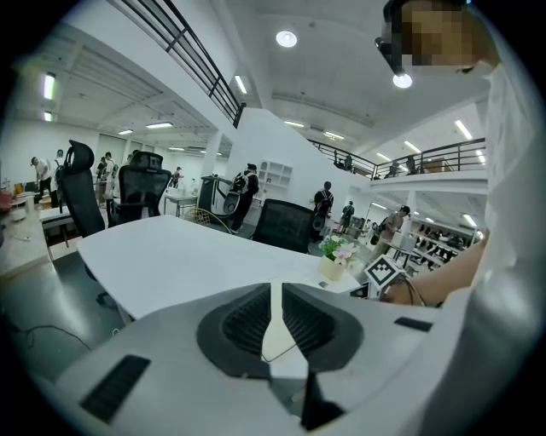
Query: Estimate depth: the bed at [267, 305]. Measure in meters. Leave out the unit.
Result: can't see any bed
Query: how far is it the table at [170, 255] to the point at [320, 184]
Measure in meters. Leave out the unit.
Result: 3.98
